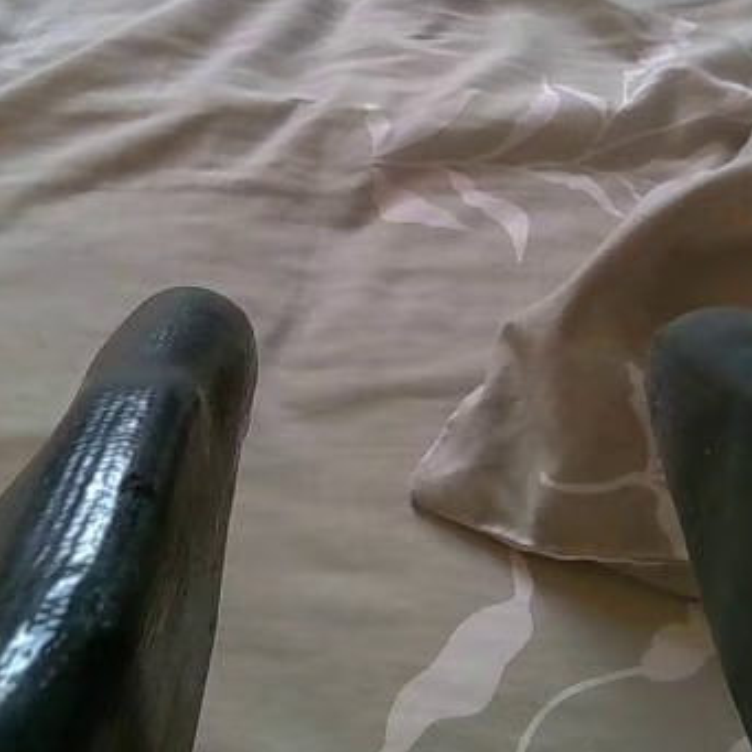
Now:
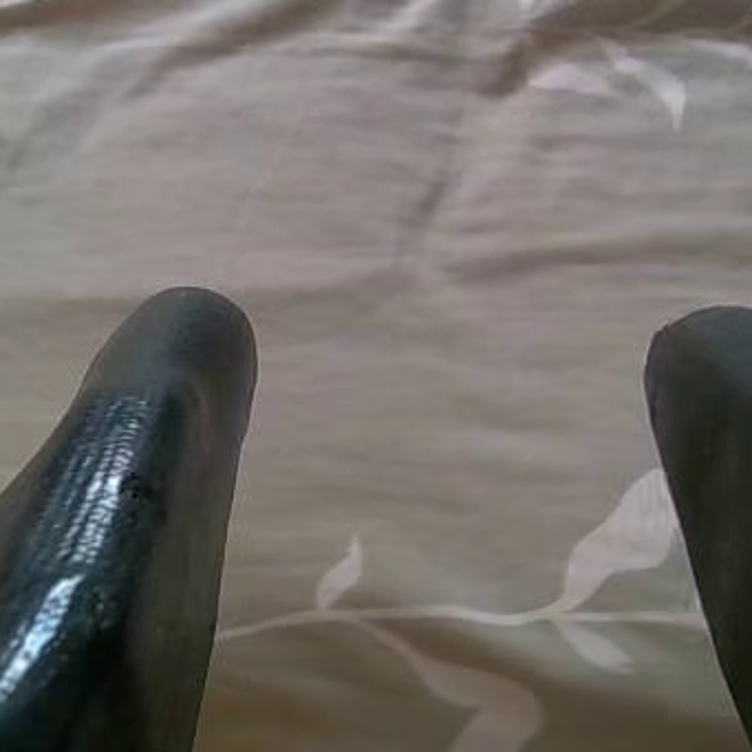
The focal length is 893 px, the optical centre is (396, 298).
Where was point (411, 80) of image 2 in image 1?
[264, 215]
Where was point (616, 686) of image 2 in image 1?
out of view
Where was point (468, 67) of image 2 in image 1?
[321, 201]
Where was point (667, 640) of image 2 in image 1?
out of view
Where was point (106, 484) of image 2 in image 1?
on the gripper
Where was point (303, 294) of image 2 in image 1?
hidden
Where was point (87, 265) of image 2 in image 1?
out of view
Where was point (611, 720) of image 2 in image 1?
out of view
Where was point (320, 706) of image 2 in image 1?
out of view
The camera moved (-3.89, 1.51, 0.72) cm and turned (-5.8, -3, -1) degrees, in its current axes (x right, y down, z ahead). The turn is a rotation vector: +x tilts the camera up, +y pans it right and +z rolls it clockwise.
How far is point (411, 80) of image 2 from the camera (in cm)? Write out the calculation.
In image 1: (264, 215)
Lens distortion: small
Corrected for the turn = (264, 215) rotated by (5.8, 3, 1) degrees = (312, 122)
Parallax in x = 312 − 411 = -99 px
Pixels from centre = 312 − 396 = -84 px
Depth = (focal length × move right − pixels from centre × move ahead) / parallax = (893 × (-3.89) − (-84) × 0.72) / (-99) = (-3473.77 − (-60.48)) / (-99) = -3413.29 / (-99) = 34.5 cm
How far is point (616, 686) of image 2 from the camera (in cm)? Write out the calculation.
In image 1: out of view, so can't triangulate
Depth by eye ≈ 24.4 cm
